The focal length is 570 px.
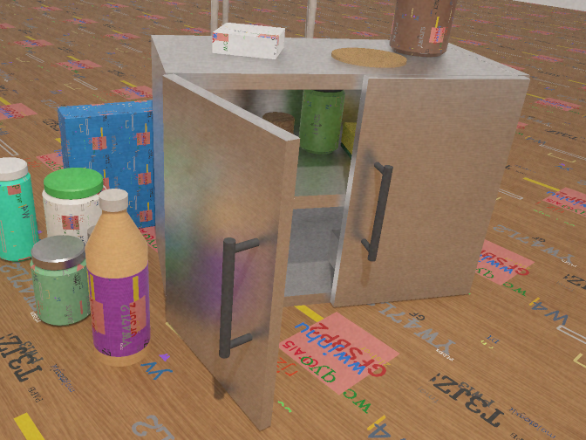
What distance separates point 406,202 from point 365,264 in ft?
0.333

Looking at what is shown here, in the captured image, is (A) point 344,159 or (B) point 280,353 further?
(A) point 344,159

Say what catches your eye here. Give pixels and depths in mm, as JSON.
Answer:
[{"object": "box", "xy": [248, 40], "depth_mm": 694}, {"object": "jar", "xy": [11, 208], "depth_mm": 790}, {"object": "coaster", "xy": [369, 58], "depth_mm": 736}, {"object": "bottle", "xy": [118, 284], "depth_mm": 613}]

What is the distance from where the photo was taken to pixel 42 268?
2.221ft

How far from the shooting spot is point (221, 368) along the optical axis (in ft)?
2.113

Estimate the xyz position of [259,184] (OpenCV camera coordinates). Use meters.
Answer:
(-0.029, -0.031, 0.497)

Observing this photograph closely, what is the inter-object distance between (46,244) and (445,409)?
1.696 ft

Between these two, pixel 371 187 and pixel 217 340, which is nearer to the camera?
pixel 217 340

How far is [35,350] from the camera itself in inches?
26.59

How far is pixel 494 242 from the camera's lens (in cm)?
103.1

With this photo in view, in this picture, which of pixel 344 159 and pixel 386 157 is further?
pixel 344 159

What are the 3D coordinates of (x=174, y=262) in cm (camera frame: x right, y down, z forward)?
(-14.2, 5.1, 68.2)

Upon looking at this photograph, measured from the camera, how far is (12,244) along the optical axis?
815 mm

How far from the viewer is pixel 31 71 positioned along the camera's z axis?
1.771m

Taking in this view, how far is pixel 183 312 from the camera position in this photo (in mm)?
695

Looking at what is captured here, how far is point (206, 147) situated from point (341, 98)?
1.073ft

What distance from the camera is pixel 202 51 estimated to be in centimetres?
71.4

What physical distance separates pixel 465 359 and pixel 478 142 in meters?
0.276
